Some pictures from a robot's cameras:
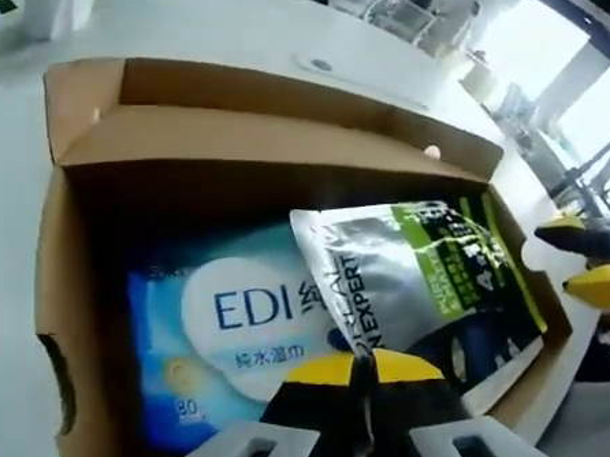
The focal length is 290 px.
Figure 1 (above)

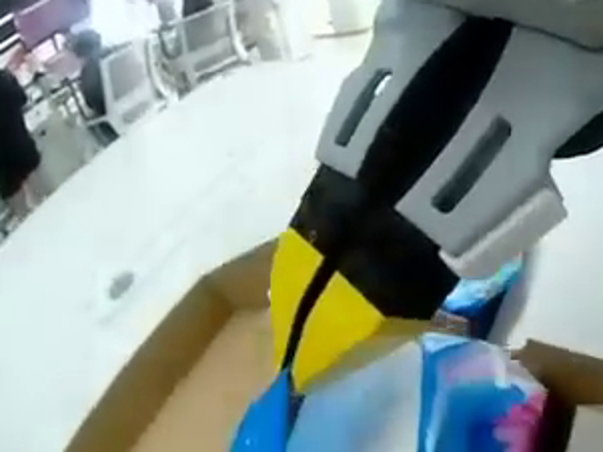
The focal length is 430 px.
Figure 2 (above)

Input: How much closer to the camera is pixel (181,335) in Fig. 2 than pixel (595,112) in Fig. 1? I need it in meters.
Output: 2.02 metres
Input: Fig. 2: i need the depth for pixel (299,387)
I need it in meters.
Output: about 0.13 metres
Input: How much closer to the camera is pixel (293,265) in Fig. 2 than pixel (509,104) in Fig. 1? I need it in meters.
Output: 2.12 metres
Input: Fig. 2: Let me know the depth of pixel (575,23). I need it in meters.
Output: about 0.07 metres
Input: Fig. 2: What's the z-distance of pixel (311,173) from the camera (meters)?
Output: about 0.50 metres
